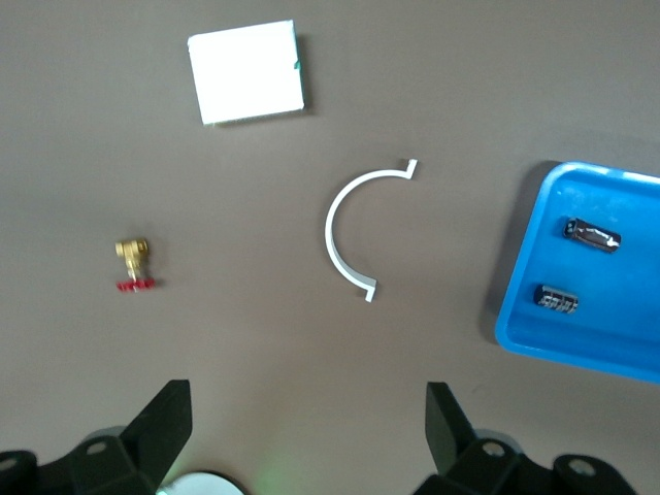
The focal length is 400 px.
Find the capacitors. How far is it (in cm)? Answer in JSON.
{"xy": [592, 234], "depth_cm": 50.3}
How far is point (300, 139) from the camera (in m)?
0.532
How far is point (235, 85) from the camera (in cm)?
48.5
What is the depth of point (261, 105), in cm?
48.8
